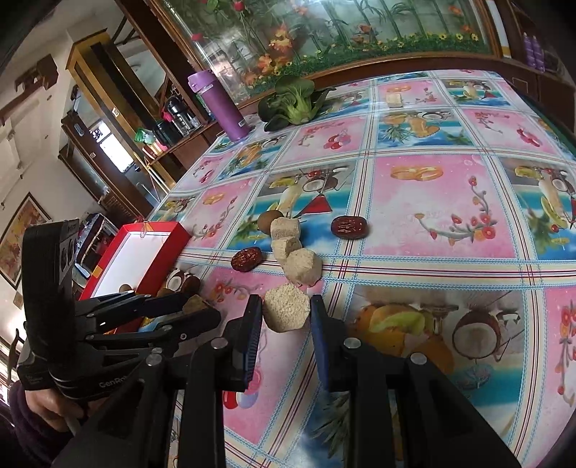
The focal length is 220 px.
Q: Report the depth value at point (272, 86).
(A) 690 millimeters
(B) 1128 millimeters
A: (B) 1128 millimeters
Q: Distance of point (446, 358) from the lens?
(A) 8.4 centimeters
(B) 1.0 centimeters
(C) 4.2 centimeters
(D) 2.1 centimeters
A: (A) 8.4 centimeters
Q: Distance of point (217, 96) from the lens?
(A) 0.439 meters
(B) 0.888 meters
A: (A) 0.439 meters
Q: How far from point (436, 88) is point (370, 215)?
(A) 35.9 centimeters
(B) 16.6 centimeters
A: (A) 35.9 centimeters
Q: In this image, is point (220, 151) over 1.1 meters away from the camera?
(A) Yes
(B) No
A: (B) No
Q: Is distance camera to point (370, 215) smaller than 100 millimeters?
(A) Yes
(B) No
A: (B) No
